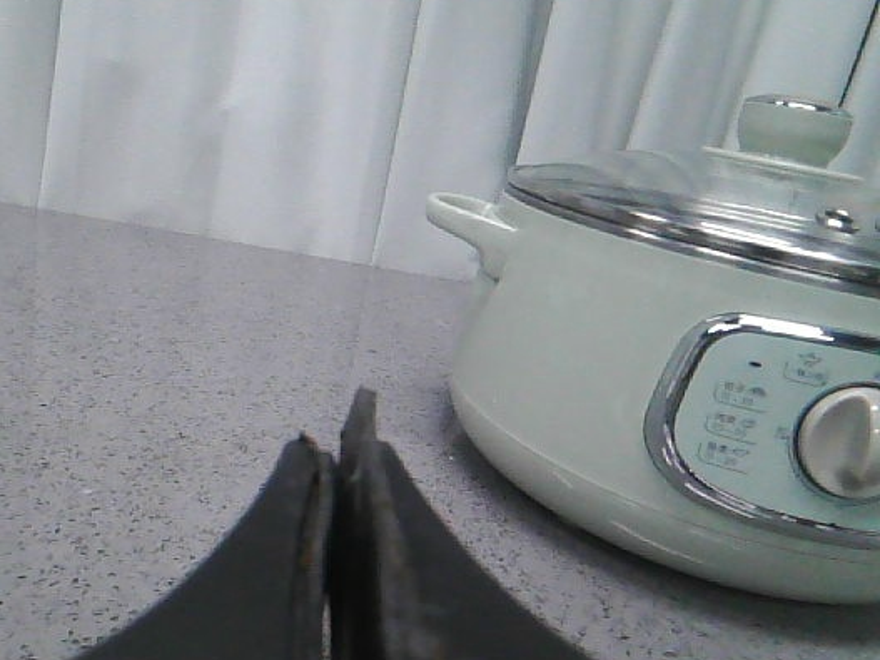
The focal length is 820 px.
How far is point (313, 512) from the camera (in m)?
0.106
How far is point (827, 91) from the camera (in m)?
0.746
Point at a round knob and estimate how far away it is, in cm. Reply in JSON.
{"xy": [797, 129], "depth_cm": 35.9}
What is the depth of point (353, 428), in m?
0.141
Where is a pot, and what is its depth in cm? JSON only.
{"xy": [682, 400], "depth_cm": 29.4}
